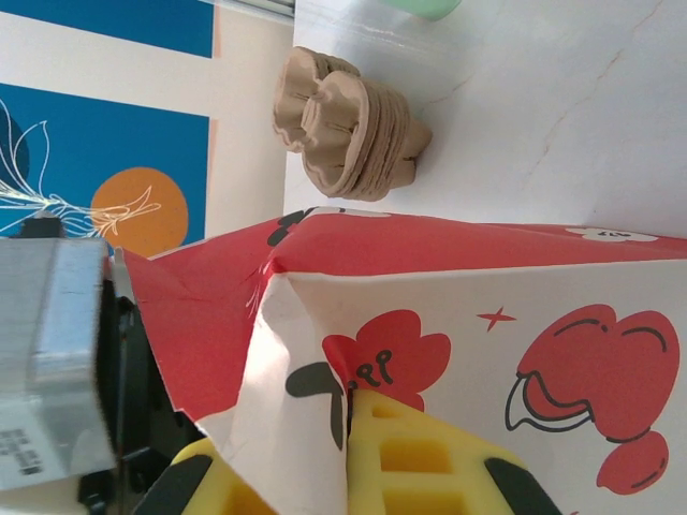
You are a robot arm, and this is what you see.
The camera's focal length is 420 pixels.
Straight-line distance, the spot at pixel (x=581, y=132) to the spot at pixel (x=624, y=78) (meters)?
0.036
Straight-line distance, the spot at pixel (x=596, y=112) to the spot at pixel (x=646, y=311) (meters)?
0.182
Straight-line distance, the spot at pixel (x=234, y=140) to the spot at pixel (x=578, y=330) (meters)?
0.789
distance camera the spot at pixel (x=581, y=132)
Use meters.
0.266
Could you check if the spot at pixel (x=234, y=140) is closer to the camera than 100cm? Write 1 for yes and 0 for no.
1
